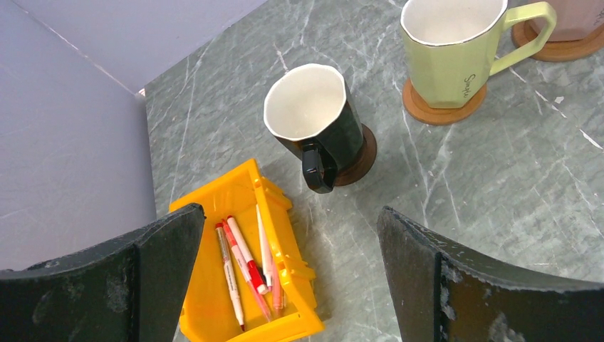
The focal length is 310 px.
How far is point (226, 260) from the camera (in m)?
0.377
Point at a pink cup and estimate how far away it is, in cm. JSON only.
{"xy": [580, 13], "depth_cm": 29.4}
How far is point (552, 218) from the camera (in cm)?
27.2
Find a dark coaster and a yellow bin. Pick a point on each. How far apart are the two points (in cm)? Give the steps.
Dark coaster: pixel (357, 170), depth ≈ 35.3 cm
Yellow bin: pixel (229, 196), depth ≈ 36.7 cm
Gap across the image ≈ 15.3 cm
Depth gap = 36.7 − 35.3 = 1.4 cm
Distance = √(gap across the image² + depth gap²) = √(15.3² + 1.4²) = 15.4 cm
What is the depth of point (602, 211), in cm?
26.1
